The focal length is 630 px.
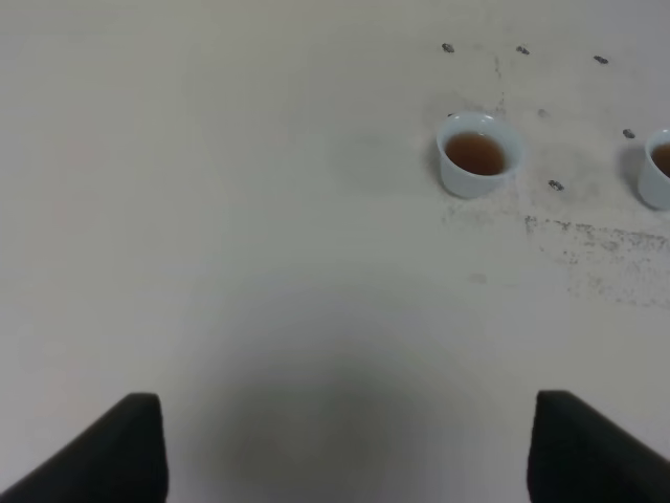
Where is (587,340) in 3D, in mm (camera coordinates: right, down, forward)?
(157, 57, 398)

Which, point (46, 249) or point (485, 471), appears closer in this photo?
point (485, 471)

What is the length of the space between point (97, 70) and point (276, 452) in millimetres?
327

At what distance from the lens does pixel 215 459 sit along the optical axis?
33.0cm

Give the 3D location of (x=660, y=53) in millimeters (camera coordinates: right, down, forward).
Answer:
(298, -177, 588)

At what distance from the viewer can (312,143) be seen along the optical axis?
47.3 cm

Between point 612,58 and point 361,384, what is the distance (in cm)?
40.4

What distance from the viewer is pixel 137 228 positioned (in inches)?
16.10

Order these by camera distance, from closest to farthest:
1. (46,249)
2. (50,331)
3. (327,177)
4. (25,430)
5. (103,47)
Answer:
(25,430), (50,331), (46,249), (327,177), (103,47)

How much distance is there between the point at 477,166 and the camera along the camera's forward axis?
0.460m

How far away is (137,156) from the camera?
0.445 metres

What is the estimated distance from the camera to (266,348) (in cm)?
37.0

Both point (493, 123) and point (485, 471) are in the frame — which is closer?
point (485, 471)

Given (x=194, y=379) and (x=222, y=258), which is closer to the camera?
(x=194, y=379)

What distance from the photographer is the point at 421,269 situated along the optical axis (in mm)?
415

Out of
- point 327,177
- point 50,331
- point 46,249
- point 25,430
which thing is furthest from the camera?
point 327,177

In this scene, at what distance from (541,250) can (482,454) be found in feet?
0.508

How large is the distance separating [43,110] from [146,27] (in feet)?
0.395

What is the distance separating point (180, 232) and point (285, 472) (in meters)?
0.167

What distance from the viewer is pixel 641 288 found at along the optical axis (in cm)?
42.7

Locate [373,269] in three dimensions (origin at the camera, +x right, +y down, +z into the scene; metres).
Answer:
(0.025, 0.014, 0.411)

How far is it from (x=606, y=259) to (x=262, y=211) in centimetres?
23.7

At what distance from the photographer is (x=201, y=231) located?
414 mm
